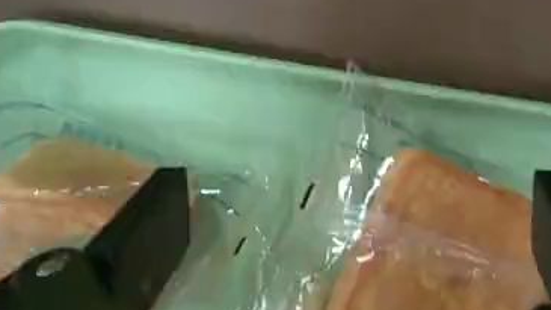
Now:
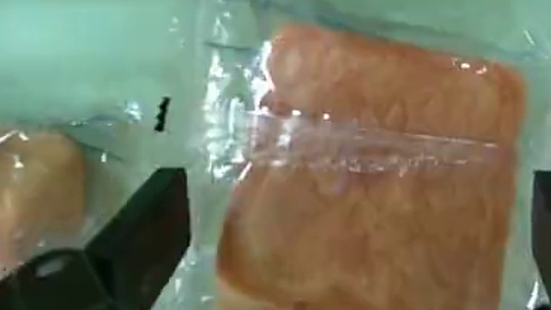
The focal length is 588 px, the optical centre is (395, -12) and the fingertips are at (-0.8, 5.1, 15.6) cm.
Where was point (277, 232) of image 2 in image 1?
out of view
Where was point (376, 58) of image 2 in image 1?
[478, 192]
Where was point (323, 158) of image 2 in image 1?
[428, 260]
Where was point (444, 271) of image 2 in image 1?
out of view
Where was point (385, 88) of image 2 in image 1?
[480, 216]
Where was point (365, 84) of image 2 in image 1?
[466, 210]
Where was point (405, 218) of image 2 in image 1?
out of view
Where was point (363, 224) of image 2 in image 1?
out of view
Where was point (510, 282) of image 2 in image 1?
out of view
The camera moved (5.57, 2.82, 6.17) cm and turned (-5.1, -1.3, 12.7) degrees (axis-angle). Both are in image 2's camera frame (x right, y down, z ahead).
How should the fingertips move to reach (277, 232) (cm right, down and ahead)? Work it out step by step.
In image 1: out of view, so can't triangulate
Estimated depth ≈ 15.2 cm
Right of the camera = (x − centre x) × depth / focal length = (277 − 395) × 15.2 / 588 = -3.1 cm
Down from the camera = (y − centre y) × depth / focal length = (232 − (-12)) × 15.2 / 588 = 6.3 cm
Offset = (right, down, depth) − fingertips = (-3.1, 6.3, 15.2) − (-0.8, 5.1, 15.6) = (-2.3, 1.2, -0.4) cm
Would closing now pinch that exact spot? maybe
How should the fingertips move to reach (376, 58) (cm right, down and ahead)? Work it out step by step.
In image 1: (478, 192)
Lens distortion: small
With the camera's turn undone = (478, 192) rotated by (5.1, 1.3, -12.7) degrees = (526, 112)
Shift in x = 526 − 376 = 150 px
Pixels from centre = 526 − 395 = 131 px
Depth = (focal length × move right − pixels from centre × move ahead) / shift = (588 × 5.57 − 131 × 6.17) / 150 = (3275.16 − 808.27) / 150 = 2466.89 / 150 = 16.4 cm
Right of the camera = (x − centre x) × depth / focal length = (376 − 395) × 16.4 / 588 = -0.5 cm
Down from the camera = (y − centre y) × depth / focal length = (58 − (-12)) × 16.4 / 588 = 2.0 cm
Offset = (right, down, depth) − fingertips = (-0.5, 2.0, 16.4) − (-0.8, 5.1, 15.6) = (0.3, -3.1, 0.8) cm
Would closing now pinch that exact spot? no
